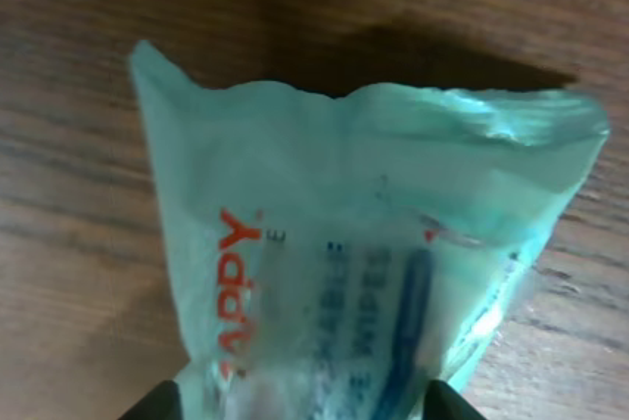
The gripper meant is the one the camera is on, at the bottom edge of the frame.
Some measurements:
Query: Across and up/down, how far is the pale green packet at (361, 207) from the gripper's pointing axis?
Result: Right: 1.3 cm / up: 3.9 cm.
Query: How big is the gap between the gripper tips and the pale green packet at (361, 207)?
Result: Approximately 4.2 cm.
